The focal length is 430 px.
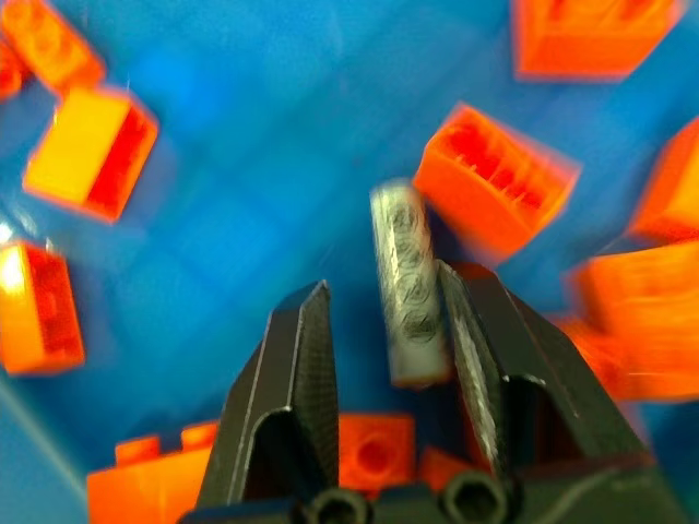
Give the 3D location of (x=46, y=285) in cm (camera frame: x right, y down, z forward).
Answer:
(-8.2, 0.6, 11.7)

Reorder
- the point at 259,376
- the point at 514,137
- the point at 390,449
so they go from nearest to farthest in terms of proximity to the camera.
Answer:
the point at 259,376 < the point at 390,449 < the point at 514,137

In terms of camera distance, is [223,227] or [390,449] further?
[223,227]

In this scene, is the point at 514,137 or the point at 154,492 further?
the point at 514,137

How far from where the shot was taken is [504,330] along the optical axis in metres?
0.072

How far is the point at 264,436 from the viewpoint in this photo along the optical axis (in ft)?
0.213

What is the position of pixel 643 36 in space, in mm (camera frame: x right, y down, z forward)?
(78, -59, 111)

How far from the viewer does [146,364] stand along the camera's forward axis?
0.121 metres

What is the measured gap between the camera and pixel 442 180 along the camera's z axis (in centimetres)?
10.9

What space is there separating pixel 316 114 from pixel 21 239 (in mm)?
99

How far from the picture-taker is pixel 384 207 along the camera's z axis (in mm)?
118

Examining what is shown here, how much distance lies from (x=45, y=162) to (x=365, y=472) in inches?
4.62

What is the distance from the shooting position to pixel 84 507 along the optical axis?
107mm

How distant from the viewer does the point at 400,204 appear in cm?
11.6

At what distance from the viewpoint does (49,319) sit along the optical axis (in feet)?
0.375

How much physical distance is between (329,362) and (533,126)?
9.2 cm

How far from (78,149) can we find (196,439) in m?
0.086

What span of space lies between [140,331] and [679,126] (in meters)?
0.167

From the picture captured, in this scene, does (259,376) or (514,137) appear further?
(514,137)

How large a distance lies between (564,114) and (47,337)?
15.8 cm

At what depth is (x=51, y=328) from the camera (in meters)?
0.114

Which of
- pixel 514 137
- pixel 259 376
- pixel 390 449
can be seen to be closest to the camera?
pixel 259 376

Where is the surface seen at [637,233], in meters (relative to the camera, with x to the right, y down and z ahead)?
(0.081, -0.008, 0.118)
